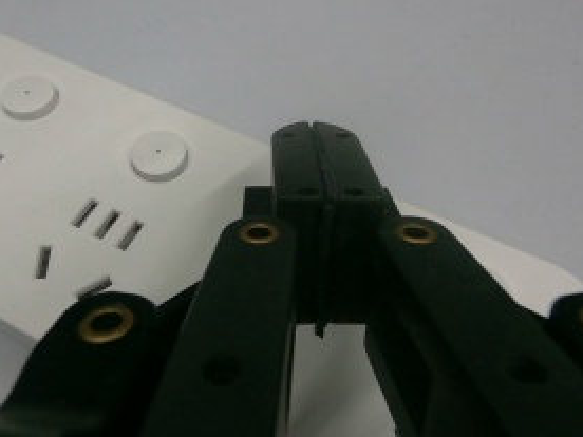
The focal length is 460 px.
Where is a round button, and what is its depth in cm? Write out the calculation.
Position in the image: (159, 155)
Edges: (132, 156), (186, 156)
Size in pixels = 186 - 132 = 54 px
Physical size ~ 1.4 cm
Depth = focal length * physical size / size in pixels = 460 * 1.4 / 54 = 11.9 cm
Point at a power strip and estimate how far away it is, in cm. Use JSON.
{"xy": [45, 188], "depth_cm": 11.4}
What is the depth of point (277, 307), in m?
0.060
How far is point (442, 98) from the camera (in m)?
0.182
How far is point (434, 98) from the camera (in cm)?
18.2
